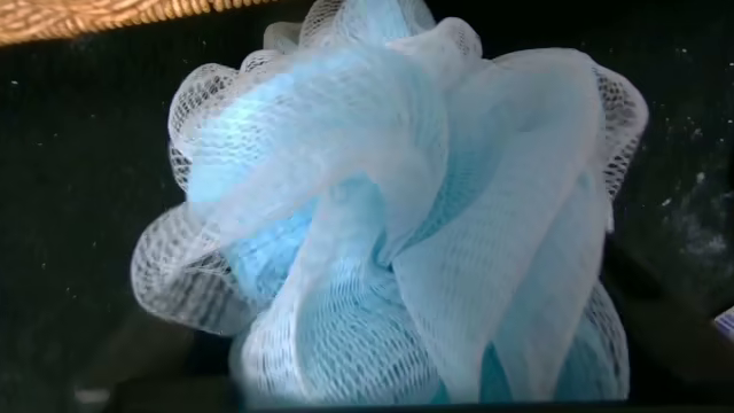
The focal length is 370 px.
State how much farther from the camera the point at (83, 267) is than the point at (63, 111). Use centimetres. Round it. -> about 2 centimeters
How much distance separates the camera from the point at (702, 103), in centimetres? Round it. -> about 14 centimeters
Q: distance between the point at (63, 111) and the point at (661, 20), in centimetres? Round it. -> about 21 centimeters
